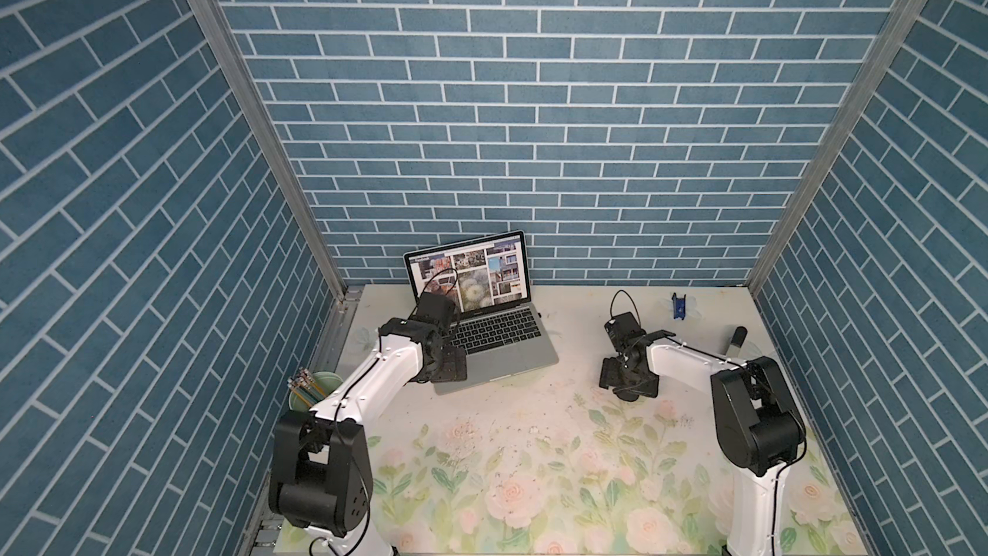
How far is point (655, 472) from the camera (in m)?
0.90
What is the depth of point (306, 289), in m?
1.11
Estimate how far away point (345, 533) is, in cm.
48.3
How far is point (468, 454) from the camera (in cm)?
92.0
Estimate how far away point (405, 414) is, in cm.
98.2
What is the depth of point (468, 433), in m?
0.95
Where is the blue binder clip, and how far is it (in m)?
(679, 304), 1.174 m
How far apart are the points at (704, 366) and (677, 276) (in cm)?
67.7
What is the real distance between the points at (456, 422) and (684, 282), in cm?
77.0
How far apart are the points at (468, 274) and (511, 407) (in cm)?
35.3
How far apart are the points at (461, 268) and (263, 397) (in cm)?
51.7
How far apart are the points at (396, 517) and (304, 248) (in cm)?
69.8
